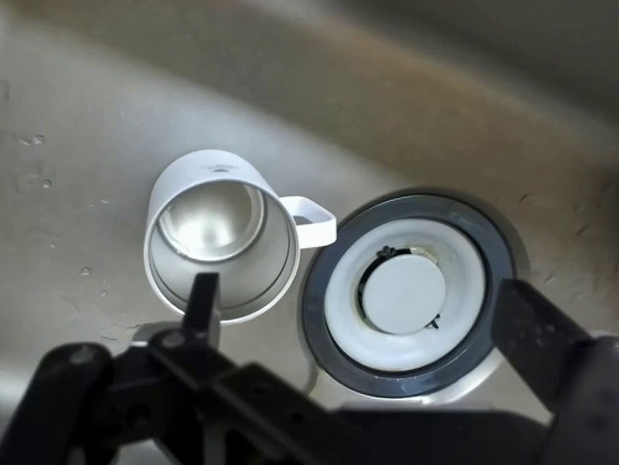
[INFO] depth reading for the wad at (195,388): No wad in view
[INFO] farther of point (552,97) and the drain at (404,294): The drain at (404,294)
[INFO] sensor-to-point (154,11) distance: 31.4 cm
